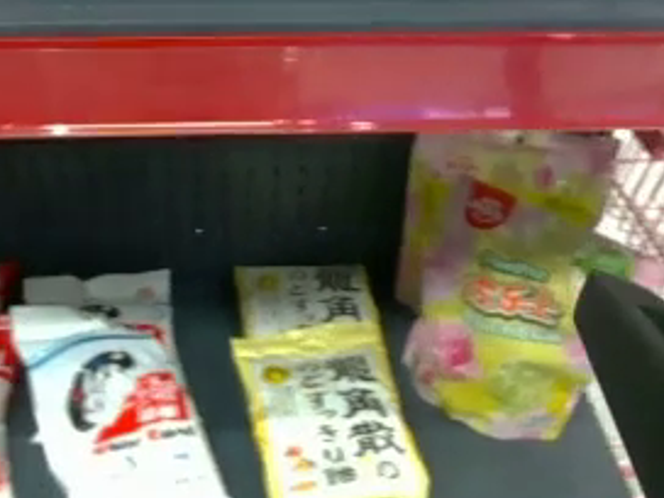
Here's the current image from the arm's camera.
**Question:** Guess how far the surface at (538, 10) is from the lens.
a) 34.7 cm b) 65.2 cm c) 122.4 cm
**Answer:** a) 34.7 cm

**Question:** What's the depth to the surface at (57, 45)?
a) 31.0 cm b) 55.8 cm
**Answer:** a) 31.0 cm

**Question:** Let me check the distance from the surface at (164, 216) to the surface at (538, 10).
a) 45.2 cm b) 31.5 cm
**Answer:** a) 45.2 cm

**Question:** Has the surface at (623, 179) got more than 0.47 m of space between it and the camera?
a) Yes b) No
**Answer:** a) Yes

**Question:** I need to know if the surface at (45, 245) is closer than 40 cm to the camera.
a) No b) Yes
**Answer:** a) No

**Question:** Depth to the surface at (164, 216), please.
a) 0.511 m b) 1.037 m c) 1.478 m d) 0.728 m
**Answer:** d) 0.728 m

